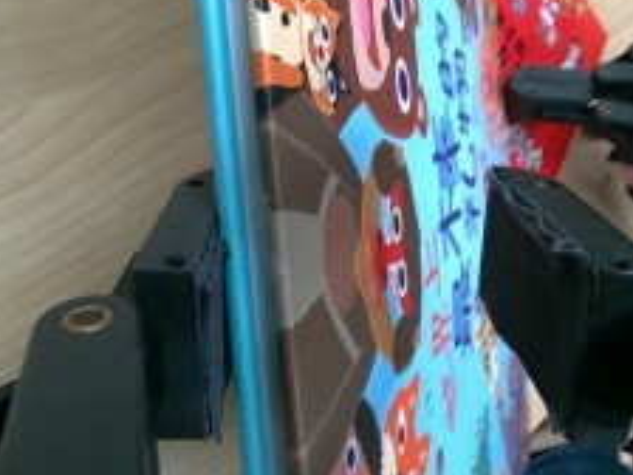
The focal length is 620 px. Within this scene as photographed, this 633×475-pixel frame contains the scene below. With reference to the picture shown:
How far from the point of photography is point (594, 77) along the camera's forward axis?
0.30 meters

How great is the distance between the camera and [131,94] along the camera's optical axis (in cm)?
21.0

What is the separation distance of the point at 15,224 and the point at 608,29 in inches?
15.37

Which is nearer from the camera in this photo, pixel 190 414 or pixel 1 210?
pixel 190 414

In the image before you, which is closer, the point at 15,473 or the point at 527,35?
the point at 15,473

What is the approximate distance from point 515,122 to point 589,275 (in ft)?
0.87

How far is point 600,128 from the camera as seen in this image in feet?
0.98

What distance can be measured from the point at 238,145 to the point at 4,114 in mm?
138

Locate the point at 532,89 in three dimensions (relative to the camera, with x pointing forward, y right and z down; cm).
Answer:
(29.6, 10.5, -7.2)

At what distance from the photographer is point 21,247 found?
190 millimetres

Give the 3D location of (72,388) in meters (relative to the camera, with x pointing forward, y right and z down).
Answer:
(0.061, -0.024, 0.015)

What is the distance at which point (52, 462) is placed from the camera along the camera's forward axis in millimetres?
53

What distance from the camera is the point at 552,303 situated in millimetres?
83

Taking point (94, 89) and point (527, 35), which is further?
point (527, 35)

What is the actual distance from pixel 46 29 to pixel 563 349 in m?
0.18

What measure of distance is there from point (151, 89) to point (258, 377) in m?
0.16

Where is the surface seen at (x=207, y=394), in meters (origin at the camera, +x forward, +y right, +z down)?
(0.079, -0.014, 0.020)

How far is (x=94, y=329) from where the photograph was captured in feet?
0.23

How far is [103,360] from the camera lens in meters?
0.07

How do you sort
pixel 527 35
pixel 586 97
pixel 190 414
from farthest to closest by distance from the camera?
pixel 527 35 > pixel 586 97 > pixel 190 414

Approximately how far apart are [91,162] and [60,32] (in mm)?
43

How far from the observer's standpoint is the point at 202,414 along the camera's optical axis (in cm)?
7.9

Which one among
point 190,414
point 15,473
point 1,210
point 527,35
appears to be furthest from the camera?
point 527,35
